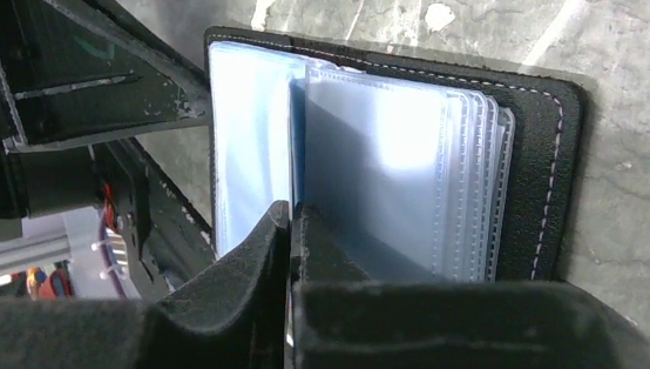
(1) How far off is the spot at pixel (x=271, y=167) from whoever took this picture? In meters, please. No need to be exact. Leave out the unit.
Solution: 0.19
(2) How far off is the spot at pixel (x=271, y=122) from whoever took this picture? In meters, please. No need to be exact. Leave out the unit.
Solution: 0.18
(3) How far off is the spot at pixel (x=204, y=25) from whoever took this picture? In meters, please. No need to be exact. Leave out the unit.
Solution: 0.23
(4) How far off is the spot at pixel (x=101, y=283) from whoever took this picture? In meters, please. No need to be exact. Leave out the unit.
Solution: 0.57
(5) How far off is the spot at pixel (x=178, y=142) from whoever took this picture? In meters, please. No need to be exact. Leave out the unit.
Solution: 0.28
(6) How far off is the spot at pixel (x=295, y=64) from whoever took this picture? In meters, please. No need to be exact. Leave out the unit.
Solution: 0.16
